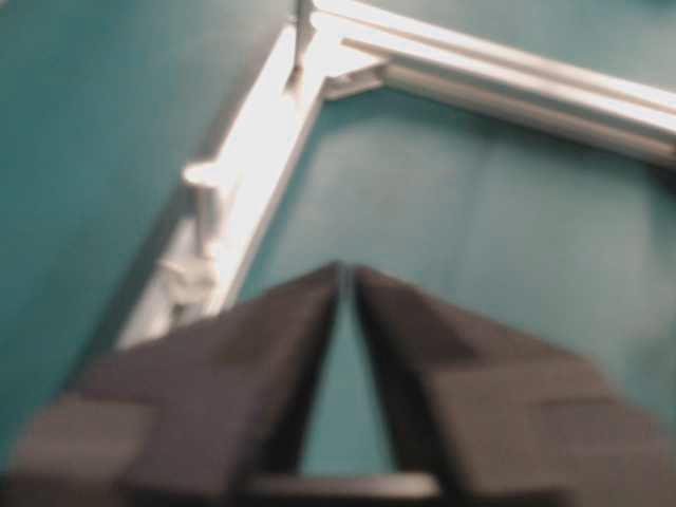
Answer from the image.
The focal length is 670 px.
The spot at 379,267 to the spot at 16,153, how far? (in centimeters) ~20.8 cm
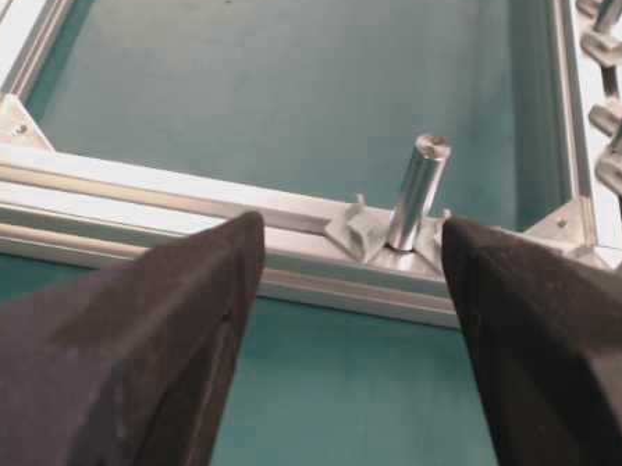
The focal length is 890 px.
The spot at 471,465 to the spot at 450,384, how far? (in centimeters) ~3.1 cm
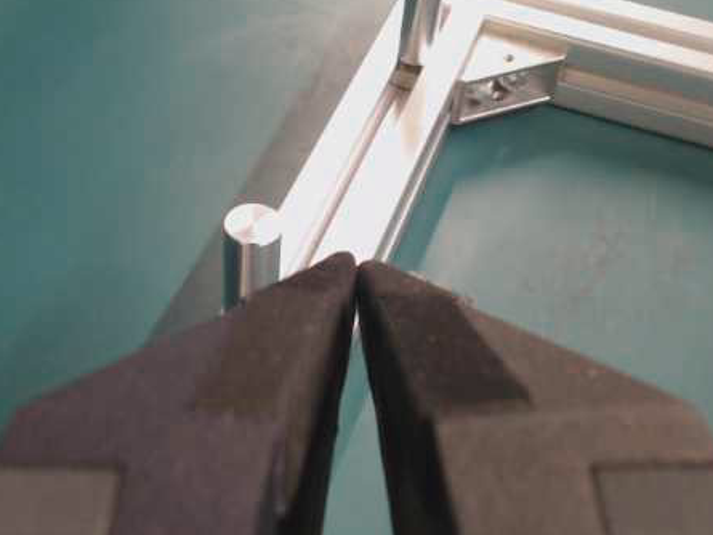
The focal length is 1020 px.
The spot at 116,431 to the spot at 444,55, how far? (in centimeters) ~28.3 cm
